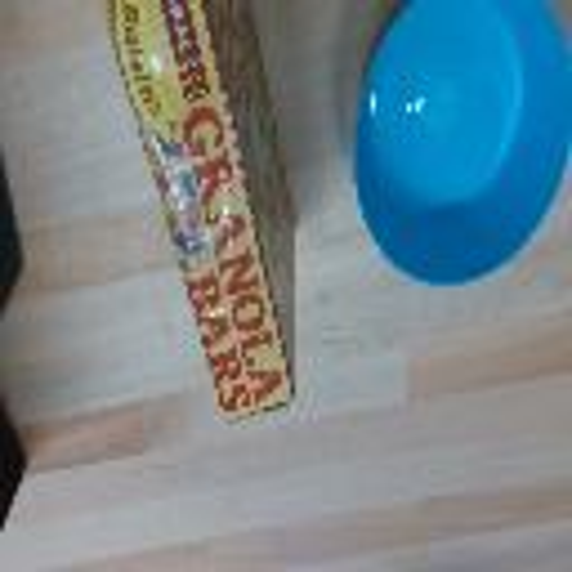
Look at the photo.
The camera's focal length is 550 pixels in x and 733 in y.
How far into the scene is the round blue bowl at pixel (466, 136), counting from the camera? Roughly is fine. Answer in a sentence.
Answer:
From the lens, the round blue bowl at pixel (466, 136) is about 34 centimeters away.
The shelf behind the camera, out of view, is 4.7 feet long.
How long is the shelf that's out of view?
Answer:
The shelf is 4.7 feet long.
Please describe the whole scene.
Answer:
A box of granola bars lies on a light wooden surface, with a shiny blue bowl to its right. Dark shapes, probably parts of the gripper, show at the left edge.
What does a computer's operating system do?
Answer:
It manages the computer's hardware and lets other programs run on it.
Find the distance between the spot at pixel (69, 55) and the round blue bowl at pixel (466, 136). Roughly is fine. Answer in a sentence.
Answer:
The distance separating the spot at pixel (69, 55) and the round blue bowl at pixel (466, 136) is roughly 24 centimeters.
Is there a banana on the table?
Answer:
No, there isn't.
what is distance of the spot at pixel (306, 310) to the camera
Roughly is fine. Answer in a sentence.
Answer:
The depth of the spot at pixel (306, 310) is 38 centimeters.
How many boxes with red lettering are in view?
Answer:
Just one.
